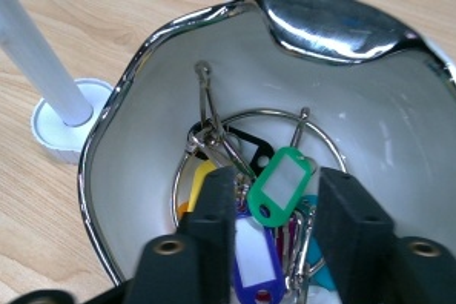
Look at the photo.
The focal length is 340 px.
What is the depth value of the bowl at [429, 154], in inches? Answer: 3.9 in
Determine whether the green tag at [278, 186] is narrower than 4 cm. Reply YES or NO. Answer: YES
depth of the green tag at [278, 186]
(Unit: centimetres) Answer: 15.0 cm
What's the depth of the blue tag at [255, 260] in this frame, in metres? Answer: 0.140 m
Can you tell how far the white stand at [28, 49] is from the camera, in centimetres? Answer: 16.1 cm
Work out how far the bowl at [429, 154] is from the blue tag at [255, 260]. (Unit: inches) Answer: 3.0 in
